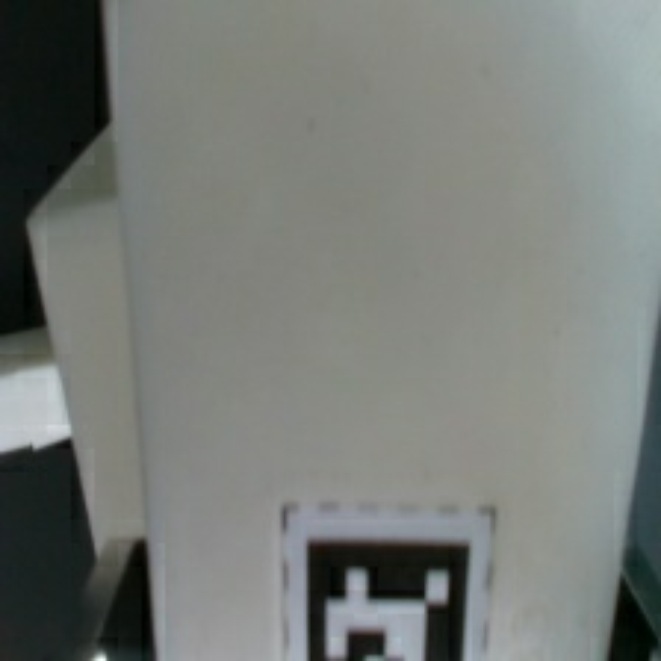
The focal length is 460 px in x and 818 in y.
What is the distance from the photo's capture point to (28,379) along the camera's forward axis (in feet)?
0.665

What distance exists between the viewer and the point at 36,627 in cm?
26.4

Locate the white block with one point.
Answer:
(385, 296)

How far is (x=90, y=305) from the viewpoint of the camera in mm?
156

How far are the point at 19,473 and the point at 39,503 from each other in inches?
0.53

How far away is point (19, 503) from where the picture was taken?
0.247 metres

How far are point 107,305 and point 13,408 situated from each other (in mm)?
84

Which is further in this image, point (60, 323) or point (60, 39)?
point (60, 39)

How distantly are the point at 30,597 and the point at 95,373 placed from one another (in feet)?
0.499

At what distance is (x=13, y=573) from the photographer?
0.255m

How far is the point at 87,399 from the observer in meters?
0.164

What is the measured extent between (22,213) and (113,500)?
102 millimetres

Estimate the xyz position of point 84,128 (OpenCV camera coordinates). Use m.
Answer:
(-0.115, -0.051, 0.214)

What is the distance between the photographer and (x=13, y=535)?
0.250 m

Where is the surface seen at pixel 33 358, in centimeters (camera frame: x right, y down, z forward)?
(-13.4, 0.8, 20.8)

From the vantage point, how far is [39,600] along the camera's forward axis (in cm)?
26.1
